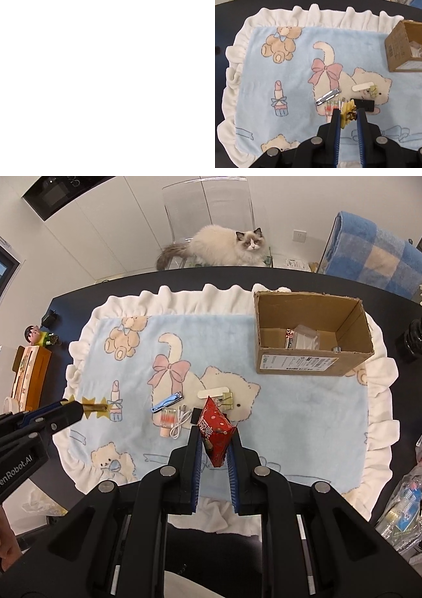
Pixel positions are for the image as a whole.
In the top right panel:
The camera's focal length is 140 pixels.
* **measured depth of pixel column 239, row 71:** 41.0 cm.
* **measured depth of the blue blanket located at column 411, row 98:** 37.1 cm.
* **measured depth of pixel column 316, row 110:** 38.5 cm.
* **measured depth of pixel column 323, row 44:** 42.0 cm.
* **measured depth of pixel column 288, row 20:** 43.9 cm.
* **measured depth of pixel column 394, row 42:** 33.4 cm.
